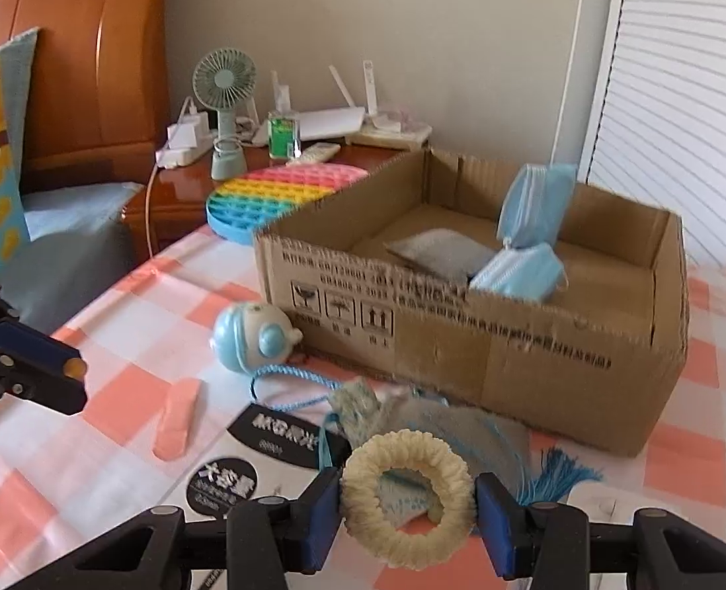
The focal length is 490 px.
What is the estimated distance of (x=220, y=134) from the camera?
2.453 feet

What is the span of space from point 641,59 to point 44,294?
39.21 inches

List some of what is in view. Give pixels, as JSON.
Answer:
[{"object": "cream scrunchie ring", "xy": [404, 498]}]

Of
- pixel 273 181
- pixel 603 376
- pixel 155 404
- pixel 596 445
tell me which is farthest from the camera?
pixel 273 181

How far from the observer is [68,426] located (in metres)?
0.270

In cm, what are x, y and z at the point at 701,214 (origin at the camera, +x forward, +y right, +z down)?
(53.0, 43.7, -12.3)

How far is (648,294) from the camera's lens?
0.364m

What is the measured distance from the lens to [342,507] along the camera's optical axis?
0.391 feet

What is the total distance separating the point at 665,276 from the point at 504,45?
75.6cm

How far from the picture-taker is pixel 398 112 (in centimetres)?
87.9

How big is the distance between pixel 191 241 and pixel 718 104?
2.126 ft

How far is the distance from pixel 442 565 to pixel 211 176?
0.719m

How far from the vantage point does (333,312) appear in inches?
11.58

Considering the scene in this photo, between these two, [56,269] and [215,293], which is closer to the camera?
[215,293]

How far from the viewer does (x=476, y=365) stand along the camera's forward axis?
260 millimetres

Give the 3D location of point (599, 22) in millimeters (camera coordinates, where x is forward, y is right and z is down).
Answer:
(817, 460, -583)

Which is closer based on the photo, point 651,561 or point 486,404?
point 651,561

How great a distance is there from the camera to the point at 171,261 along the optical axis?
0.426 metres
